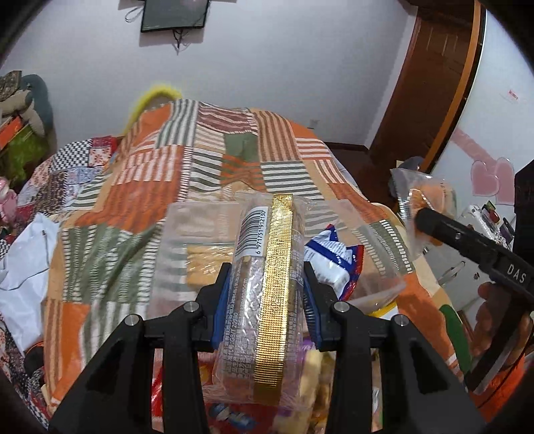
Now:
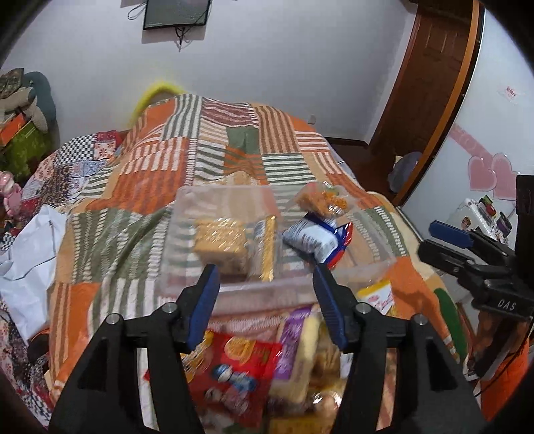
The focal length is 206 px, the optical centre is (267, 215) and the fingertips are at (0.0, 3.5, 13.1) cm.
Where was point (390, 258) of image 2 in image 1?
[396, 277]
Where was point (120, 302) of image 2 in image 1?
[111, 326]
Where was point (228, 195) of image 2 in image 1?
[225, 210]
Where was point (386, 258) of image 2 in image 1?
[392, 277]
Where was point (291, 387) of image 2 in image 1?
[293, 422]
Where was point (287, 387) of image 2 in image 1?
[289, 423]
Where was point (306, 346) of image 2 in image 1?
[308, 379]
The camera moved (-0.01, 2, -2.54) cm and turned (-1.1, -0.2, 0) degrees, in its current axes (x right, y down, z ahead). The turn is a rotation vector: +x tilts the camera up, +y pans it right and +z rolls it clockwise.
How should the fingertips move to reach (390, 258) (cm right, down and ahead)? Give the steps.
Same point in image 1: (396, 277)
Lens distortion: too large to triangulate
Estimated depth ≈ 21.3 cm
Right of the camera ≈ 14.8 cm
Down from the camera ≈ 5.2 cm
Offset = (right, down, depth) − fingertips = (14.8, 5.2, 21.3) − (0.0, 3.5, 13.1) = (14.8, 1.7, 8.2) cm
Is that point where the fingertips would close? no
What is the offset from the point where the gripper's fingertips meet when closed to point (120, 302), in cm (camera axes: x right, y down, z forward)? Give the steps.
Same point in image 1: (111, 326)
Lens distortion: too large to triangulate
Estimated depth ≈ 19.3 cm
Right of the camera ≈ -18.6 cm
Down from the camera ≈ 11.0 cm
Offset = (right, down, depth) − fingertips = (-18.6, 11.0, 19.3) − (0.0, 3.5, 13.1) = (-18.6, 7.5, 6.2) cm
Is that point where the fingertips would close? no
